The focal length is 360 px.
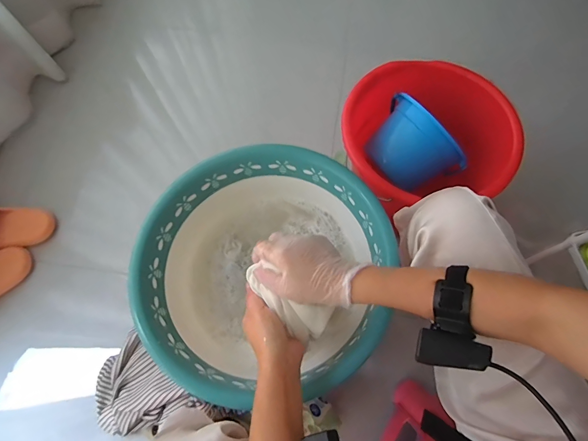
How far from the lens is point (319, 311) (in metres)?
0.440

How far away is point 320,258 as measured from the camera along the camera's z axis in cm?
42.4

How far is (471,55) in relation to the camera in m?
1.489

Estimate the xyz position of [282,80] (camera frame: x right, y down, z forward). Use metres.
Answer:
(-0.071, -0.908, 2.345)

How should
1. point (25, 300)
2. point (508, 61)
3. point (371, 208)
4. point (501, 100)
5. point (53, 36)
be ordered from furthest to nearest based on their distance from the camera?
point (508, 61) → point (53, 36) → point (25, 300) → point (501, 100) → point (371, 208)

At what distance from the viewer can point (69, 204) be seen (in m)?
1.267

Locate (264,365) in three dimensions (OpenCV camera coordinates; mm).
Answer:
(-33, 163, 409)

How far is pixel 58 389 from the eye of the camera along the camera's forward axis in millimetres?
1575

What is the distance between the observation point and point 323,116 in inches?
94.35

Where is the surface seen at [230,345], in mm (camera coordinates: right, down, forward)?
(-99, 198, 576)

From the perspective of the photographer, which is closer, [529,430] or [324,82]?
[529,430]

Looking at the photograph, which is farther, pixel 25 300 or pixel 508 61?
pixel 508 61

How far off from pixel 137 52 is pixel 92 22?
257mm

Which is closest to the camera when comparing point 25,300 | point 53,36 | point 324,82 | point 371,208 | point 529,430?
point 529,430

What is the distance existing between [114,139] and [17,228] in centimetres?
62.2

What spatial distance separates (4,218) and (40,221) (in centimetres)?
7.1

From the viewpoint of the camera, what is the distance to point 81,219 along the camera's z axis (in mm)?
1311

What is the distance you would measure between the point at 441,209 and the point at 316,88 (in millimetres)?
2061

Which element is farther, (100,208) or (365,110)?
(100,208)

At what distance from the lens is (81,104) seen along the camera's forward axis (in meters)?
1.301

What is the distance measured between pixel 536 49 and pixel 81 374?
2.284 m

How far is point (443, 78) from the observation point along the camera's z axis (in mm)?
720

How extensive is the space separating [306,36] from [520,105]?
1.274 metres
